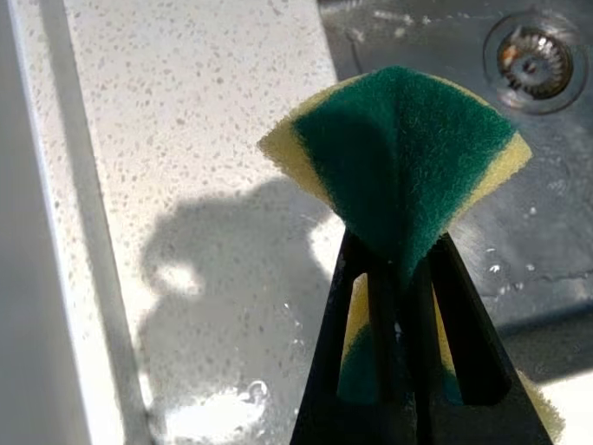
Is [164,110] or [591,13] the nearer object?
[164,110]

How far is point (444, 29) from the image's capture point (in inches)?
23.94

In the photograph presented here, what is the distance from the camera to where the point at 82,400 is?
28.5 centimetres

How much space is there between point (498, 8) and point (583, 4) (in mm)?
97

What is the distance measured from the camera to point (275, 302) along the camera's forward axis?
0.333 metres

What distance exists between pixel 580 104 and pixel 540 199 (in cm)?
11.7

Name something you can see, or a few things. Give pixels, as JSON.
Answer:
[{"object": "sponge", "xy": [400, 154]}]

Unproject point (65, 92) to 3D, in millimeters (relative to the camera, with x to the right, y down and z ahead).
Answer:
(-129, -72, 333)

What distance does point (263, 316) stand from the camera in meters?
0.332

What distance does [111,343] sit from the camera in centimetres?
29.9

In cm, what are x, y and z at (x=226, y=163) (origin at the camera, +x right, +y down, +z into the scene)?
(-4.2, -3.5, 35.1)

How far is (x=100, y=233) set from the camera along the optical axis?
329 millimetres

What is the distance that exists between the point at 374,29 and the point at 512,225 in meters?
0.253

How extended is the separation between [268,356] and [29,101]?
0.188 m

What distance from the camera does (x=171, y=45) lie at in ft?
1.203

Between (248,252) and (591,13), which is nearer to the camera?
(248,252)

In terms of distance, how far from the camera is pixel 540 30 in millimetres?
606
